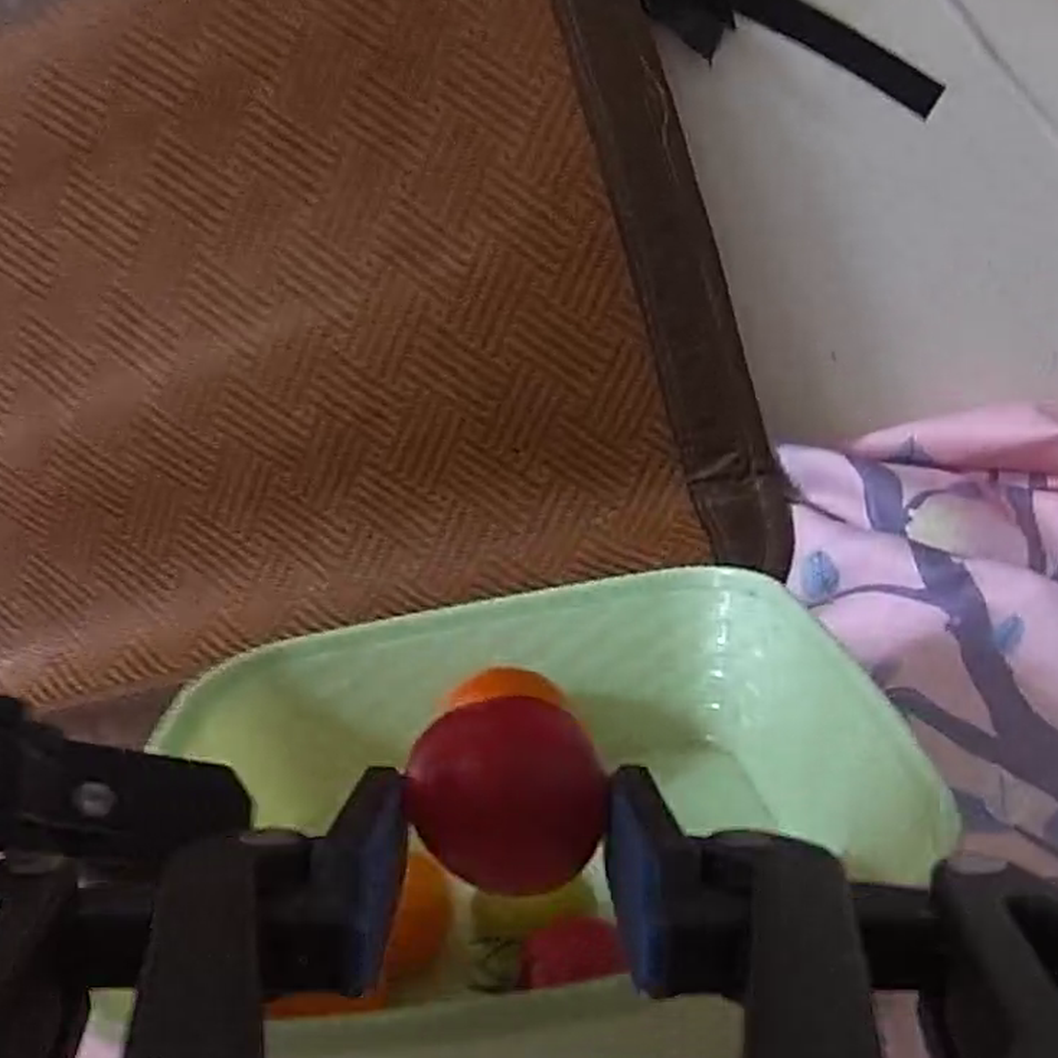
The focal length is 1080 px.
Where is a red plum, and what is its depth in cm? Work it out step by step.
Location: (508, 797)
Opposite edges: (505, 696), (505, 894)
Size in pixels = 894 - 696 = 198 px
True size ≈ 2.7 cm
Distance = focal length * true size / size in pixels = 1080 * 2.7 / 198 = 14.7 cm
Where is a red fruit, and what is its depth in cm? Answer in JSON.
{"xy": [572, 949], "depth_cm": 20.3}
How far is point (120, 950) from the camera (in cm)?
8.5
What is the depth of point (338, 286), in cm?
40.1
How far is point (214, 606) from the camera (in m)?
0.442
